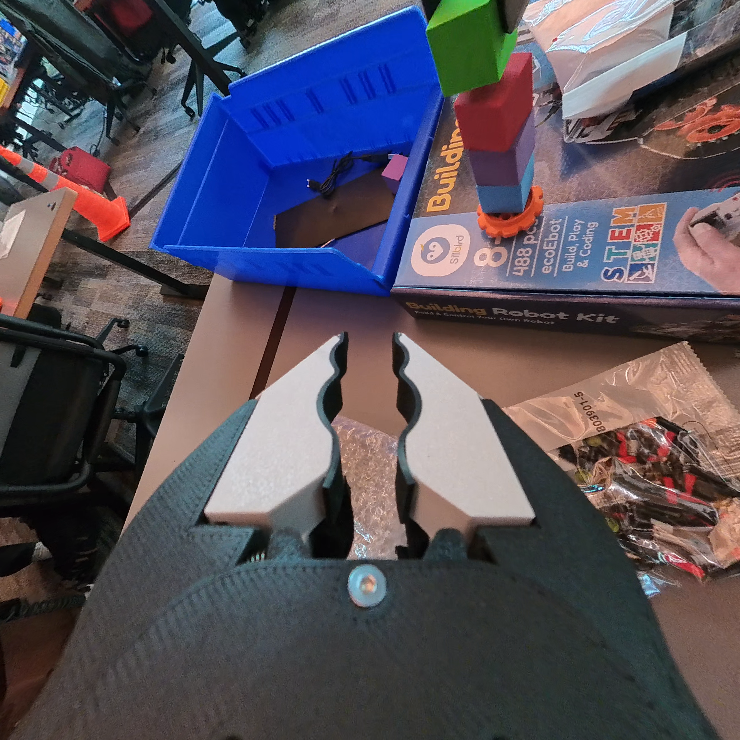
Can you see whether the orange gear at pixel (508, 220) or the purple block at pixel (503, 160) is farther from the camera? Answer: the orange gear
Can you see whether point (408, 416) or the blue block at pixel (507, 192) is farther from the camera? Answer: the blue block at pixel (507, 192)
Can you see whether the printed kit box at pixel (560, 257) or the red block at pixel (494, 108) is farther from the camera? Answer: the printed kit box
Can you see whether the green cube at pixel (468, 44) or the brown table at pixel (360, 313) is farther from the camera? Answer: the brown table
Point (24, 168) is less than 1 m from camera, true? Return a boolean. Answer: false
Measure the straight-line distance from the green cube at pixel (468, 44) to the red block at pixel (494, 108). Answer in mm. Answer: 26 mm
